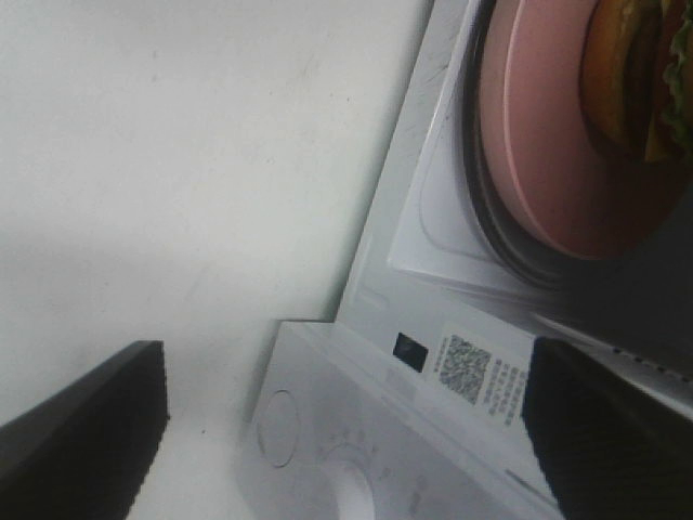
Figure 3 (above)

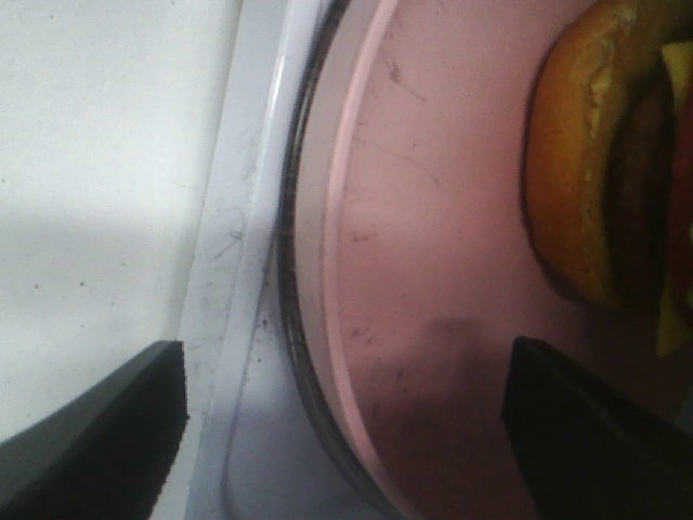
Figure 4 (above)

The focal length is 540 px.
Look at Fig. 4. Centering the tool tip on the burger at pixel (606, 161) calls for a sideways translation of 0.073 m to the right.
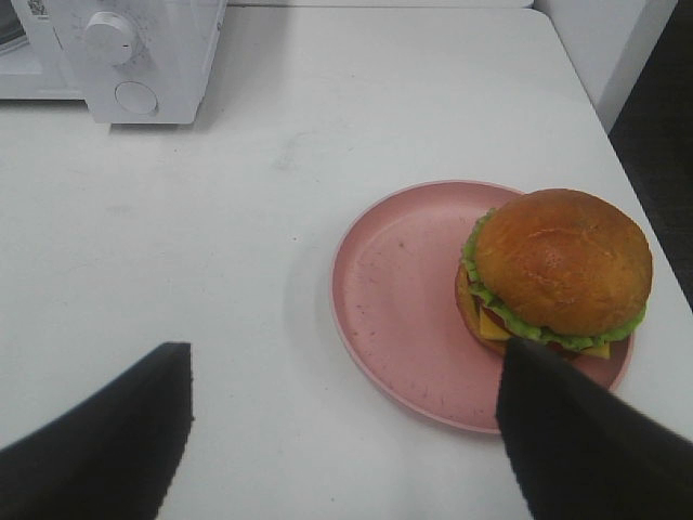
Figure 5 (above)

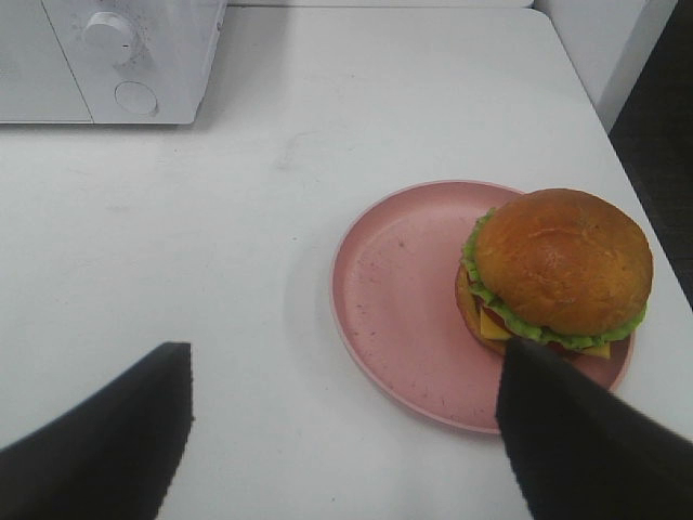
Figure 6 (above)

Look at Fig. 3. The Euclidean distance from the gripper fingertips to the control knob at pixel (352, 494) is 0.116 m.
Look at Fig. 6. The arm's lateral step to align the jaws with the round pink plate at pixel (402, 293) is 0.048 m to the right.
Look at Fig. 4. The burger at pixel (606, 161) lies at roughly 0.151 m from the camera.
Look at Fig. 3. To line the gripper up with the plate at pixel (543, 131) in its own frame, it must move 0.019 m up.
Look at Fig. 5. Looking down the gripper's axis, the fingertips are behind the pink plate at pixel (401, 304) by 0.254 m.
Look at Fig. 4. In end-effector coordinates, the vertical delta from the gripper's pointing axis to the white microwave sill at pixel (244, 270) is 0.018 m up.
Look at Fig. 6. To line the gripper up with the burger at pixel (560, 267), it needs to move 0.124 m to the right.
